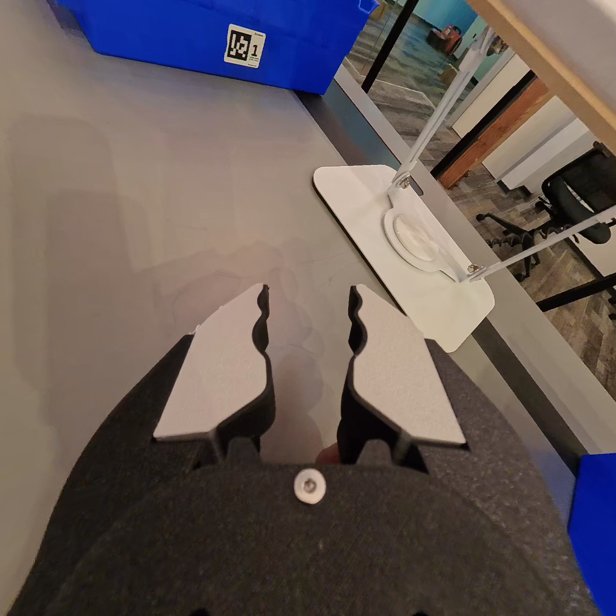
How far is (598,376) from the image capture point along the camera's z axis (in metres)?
2.032

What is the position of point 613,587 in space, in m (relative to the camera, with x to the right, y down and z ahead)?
(0.188, 0.172, 0.159)

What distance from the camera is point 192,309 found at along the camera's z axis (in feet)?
0.507

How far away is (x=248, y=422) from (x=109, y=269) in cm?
13.2

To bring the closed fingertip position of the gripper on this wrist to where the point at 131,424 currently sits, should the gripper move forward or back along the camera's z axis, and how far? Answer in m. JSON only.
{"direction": "back", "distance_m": 0.080}

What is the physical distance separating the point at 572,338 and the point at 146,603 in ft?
10.009

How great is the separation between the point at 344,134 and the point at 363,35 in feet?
14.927

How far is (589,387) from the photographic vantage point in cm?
32.5

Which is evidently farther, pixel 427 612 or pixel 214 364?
pixel 214 364

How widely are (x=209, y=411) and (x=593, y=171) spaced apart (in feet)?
9.321

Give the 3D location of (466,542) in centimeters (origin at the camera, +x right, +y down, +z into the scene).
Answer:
(2.6, 3.9, 4.3)

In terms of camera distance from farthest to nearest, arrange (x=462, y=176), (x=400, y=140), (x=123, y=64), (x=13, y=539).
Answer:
1. (x=462, y=176)
2. (x=400, y=140)
3. (x=123, y=64)
4. (x=13, y=539)

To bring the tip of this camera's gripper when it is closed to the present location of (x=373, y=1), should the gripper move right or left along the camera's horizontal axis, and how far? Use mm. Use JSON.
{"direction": "right", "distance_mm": 72}

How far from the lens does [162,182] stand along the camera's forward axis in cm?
18.5

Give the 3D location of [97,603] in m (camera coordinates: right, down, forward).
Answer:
(-0.030, 0.042, 0.037)

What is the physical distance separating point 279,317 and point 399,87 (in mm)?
4080

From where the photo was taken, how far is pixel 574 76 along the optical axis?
144mm

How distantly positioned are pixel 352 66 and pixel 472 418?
363.2 cm

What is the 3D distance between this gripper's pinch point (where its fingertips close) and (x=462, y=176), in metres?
2.754

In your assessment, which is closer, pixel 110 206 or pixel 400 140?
pixel 110 206

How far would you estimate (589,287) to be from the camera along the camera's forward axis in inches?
52.17

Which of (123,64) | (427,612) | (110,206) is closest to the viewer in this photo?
(427,612)

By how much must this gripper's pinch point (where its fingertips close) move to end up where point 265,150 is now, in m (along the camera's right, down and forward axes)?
(-0.042, -0.145, 0.111)

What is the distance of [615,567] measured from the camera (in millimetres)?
167

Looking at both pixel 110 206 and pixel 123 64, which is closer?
pixel 110 206

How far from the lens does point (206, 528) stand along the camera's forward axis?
0.044 metres

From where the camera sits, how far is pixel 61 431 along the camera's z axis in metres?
0.108
